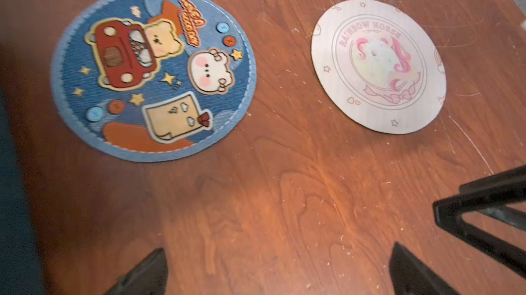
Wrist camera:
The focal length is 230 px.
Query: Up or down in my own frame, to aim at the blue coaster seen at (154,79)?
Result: up
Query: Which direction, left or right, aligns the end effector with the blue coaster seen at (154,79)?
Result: left
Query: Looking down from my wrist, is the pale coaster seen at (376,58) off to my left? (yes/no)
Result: no
